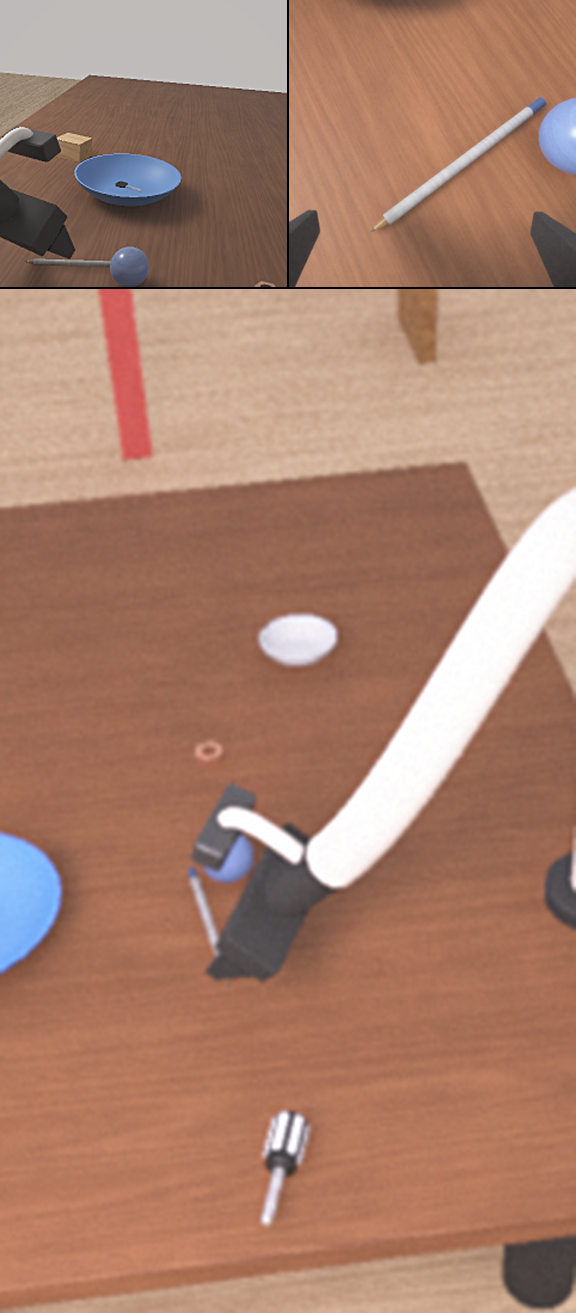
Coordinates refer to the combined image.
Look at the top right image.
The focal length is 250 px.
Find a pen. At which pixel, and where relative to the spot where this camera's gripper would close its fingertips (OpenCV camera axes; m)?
[458, 165], offset (0.020, -0.021, 0.047)

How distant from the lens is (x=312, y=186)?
15.0cm

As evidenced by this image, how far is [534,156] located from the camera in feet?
0.568

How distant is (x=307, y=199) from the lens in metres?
0.147

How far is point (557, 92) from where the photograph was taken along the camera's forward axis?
0.192 meters

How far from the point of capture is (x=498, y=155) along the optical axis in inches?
6.70

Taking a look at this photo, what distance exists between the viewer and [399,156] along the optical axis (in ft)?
0.533

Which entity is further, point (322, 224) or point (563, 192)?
point (563, 192)

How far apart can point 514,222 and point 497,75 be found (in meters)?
0.108

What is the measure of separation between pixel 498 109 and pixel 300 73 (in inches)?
5.70

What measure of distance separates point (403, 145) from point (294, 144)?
70mm

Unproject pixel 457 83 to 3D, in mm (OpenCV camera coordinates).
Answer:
(19, -45, 185)

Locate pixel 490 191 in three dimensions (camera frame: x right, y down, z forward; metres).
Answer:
(0.038, 0.031, 0.162)

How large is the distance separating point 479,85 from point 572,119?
0.234 ft

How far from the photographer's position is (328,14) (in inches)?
7.59

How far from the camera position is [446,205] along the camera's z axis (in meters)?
0.156
